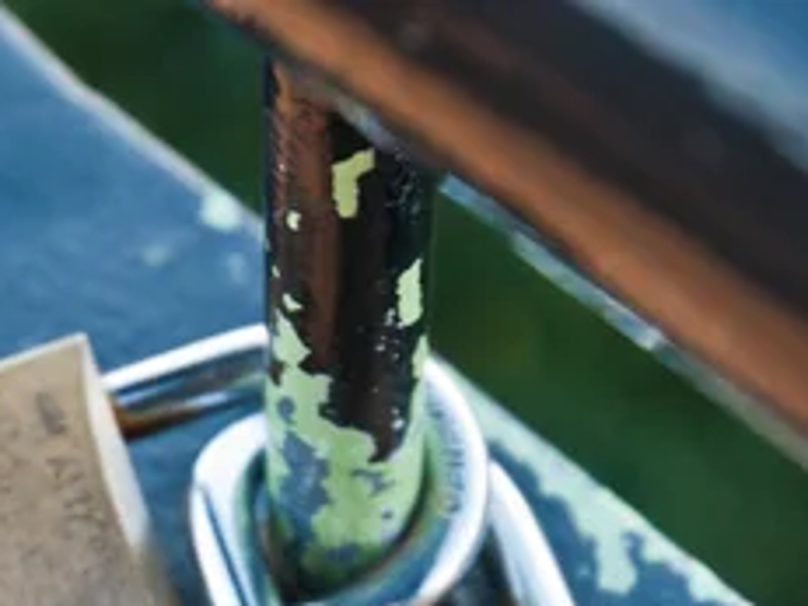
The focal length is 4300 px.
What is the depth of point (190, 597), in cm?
40.4
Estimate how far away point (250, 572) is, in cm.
39.8
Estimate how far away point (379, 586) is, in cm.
39.1
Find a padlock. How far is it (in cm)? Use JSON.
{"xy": [19, 593], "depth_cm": 40.4}
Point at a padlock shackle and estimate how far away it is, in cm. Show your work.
Pixel: (404, 565)
Edge pixels: (194, 541), (543, 534)
Apparent size = √((543 − 194)² + (541 − 534)²) = 349 px
True size ≈ 3.2 cm
Depth = focal length × true size ÷ apparent size = 4300 × 3.2 ÷ 349 = 39.4 cm
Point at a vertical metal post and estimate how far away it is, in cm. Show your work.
Pixel: (341, 338)
Edge pixels: (299, 78), (341, 576)
Apparent size = √((341 − 299)² + (576 − 78)²) = 500 px
True size ≈ 4.1 cm
Depth = focal length × true size ÷ apparent size = 4300 × 4.1 ÷ 500 = 35.3 cm
